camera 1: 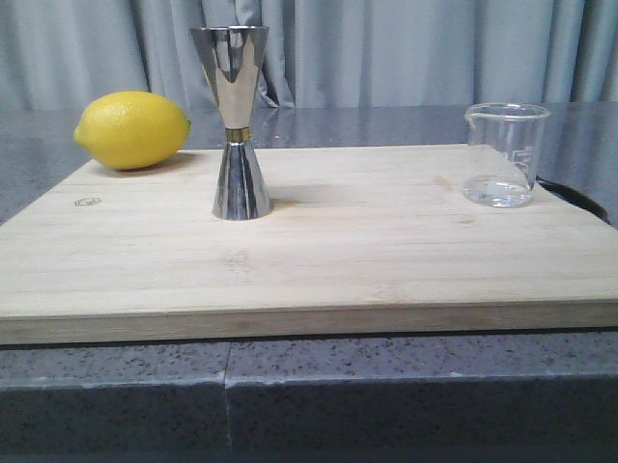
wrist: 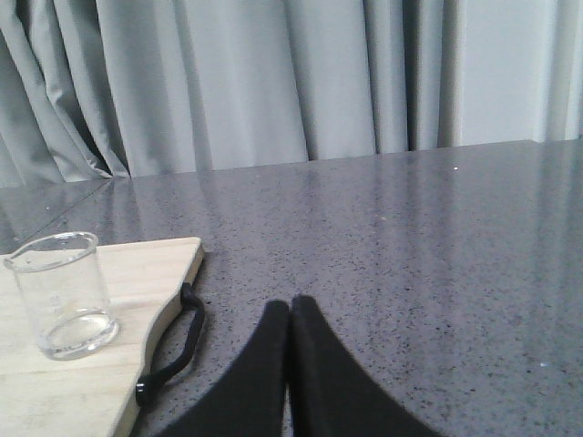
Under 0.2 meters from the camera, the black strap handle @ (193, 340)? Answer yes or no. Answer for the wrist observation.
no
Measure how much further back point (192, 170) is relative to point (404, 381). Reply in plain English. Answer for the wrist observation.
0.505 meters farther.
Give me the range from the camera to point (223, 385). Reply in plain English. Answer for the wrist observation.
Estimated at 0.074 meters.
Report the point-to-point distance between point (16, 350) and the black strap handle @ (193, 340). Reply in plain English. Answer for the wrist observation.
It comes to 0.104 meters.
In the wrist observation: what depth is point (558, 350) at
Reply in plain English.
Approximately 0.249 meters.
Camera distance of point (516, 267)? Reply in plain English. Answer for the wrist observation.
Maybe 0.340 meters.
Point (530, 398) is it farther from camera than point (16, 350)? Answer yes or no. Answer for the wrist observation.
no
